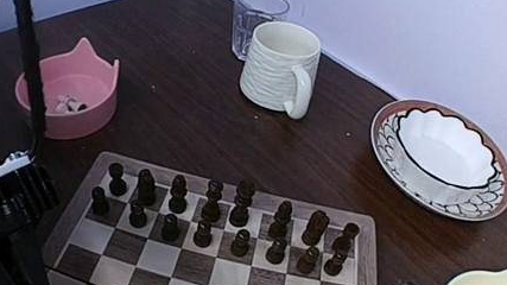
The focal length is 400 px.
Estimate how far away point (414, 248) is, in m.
0.37
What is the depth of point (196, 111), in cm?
51.2
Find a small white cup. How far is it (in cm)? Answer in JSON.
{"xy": [280, 67], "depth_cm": 48.7}
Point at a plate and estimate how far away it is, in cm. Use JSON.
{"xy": [488, 200], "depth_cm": 37.7}
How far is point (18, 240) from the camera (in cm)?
21.7
